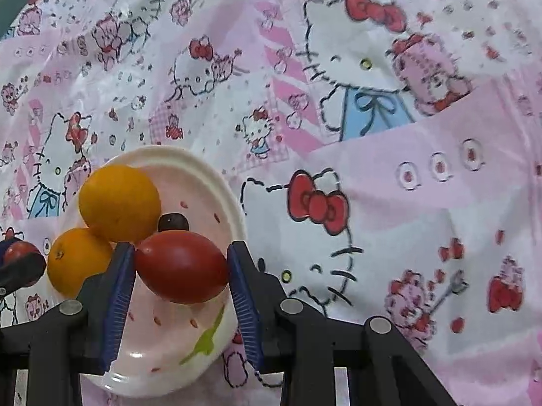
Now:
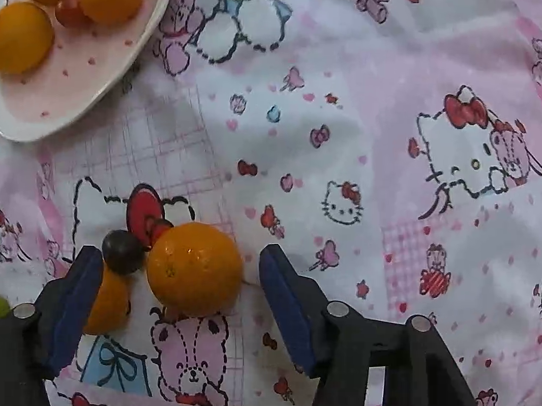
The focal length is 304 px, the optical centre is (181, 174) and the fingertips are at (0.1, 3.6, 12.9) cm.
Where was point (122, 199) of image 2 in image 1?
out of view
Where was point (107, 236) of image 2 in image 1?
out of view
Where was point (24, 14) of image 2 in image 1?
[85, 251]
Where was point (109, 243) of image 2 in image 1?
out of view
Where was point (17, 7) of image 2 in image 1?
[78, 238]
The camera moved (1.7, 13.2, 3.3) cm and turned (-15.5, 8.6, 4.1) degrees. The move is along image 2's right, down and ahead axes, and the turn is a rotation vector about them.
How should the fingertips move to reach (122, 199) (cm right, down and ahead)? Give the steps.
In image 1: out of view, so can't triangulate
Estimated depth: about 17.0 cm
Right of the camera = (x - centre x) * depth / focal length = (122 - 181) * 17.0 / 304 = -3.3 cm
Down from the camera = (y - centre y) * depth / focal length = (199 - 174) * 17.0 / 304 = 1.4 cm
Offset = (right, down, depth) - fingertips = (-3.3, 1.4, 17.0) - (0.1, 3.6, 12.9) = (-3.4, -2.2, 4.1) cm
If I closed now, would that point be between the fingertips? no
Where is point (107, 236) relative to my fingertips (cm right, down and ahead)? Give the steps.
In image 1: out of view, so can't triangulate
Estimated depth: about 16.2 cm
Right of the camera: about -4.0 cm
Down from the camera: about 3.5 cm
Offset = (right, down, depth) - fingertips = (-4.0, 3.5, 16.2) - (0.1, 3.6, 12.9) = (-4.1, -0.1, 3.3) cm
If I closed now, would that point be between the fingertips? no
